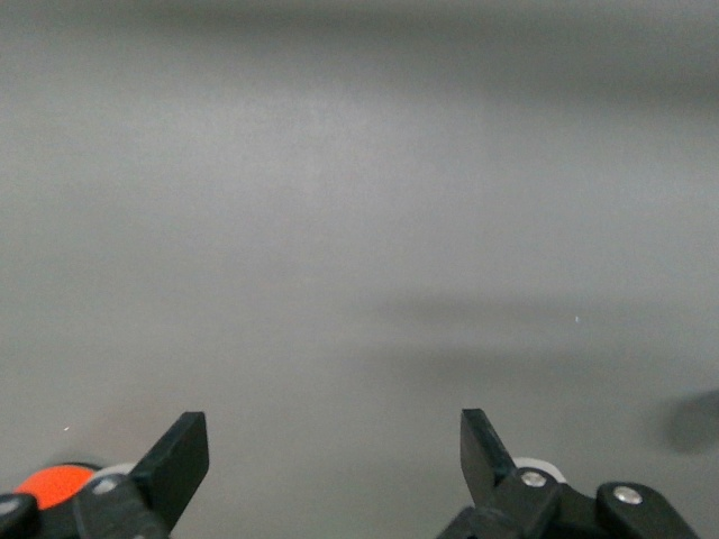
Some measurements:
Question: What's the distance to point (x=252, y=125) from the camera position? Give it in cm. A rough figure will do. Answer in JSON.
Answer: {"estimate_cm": 54}

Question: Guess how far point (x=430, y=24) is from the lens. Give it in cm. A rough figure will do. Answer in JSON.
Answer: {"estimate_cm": 51}

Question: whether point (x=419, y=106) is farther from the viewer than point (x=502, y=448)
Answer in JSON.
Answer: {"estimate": true}

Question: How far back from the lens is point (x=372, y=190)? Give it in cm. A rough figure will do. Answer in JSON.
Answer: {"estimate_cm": 55}

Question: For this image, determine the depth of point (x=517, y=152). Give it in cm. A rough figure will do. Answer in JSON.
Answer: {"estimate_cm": 53}

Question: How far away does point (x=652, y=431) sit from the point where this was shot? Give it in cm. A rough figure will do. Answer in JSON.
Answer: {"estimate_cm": 59}

